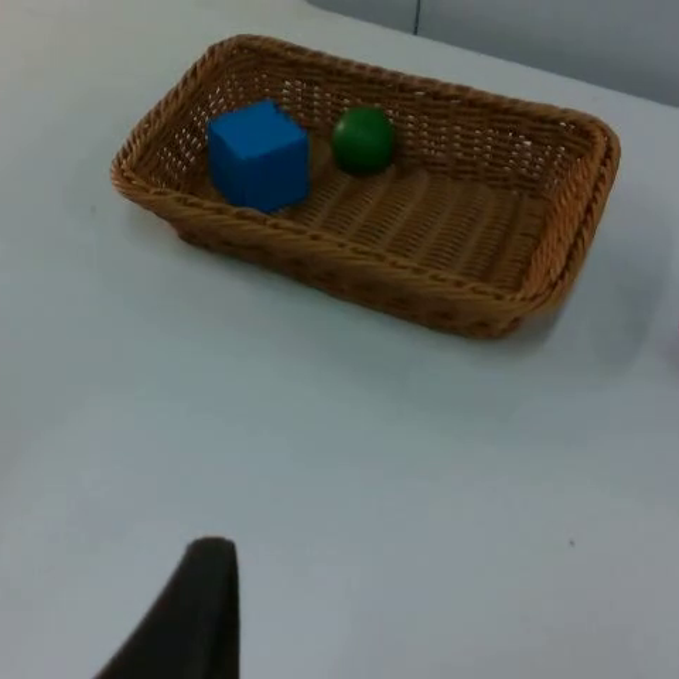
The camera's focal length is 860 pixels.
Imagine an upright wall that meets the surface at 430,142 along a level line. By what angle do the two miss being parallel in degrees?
approx. 14°
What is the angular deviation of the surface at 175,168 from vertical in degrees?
approx. 20°
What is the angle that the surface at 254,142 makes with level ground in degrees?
approx. 6°
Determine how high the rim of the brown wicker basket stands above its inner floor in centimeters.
approx. 5.5 centimetres
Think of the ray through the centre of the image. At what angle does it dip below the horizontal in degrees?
approx. 47°
